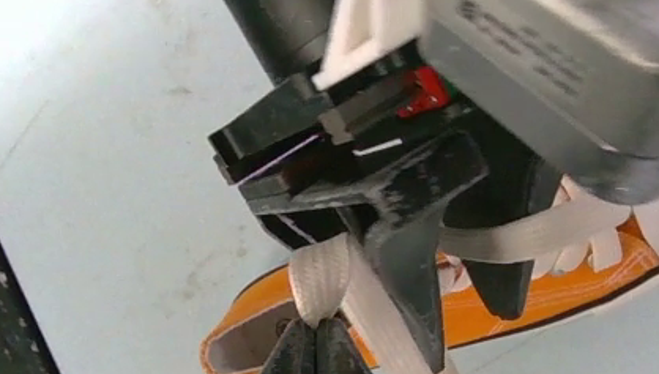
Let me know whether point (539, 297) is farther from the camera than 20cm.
yes
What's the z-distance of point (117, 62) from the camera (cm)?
roughly 41.1cm
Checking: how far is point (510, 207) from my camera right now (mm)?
roughly 190mm
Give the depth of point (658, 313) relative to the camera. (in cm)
roughly 32.6cm
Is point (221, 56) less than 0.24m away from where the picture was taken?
no
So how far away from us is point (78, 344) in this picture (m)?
roughly 0.404m
